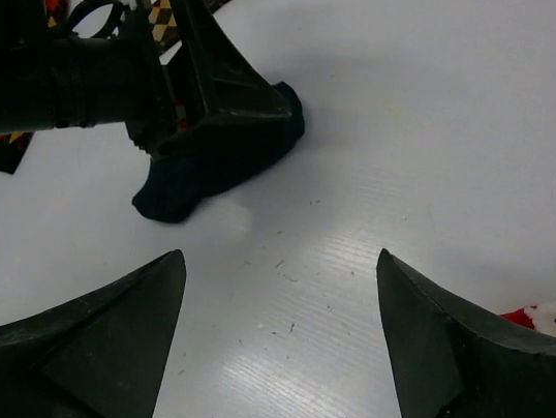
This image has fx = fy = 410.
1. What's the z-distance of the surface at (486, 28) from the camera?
31.7cm
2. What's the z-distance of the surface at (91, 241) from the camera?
44.5cm
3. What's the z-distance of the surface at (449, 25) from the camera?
33.2cm
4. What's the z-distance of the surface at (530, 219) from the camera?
26.2cm
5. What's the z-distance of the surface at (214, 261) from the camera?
36.5cm
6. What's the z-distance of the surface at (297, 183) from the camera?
35.2cm
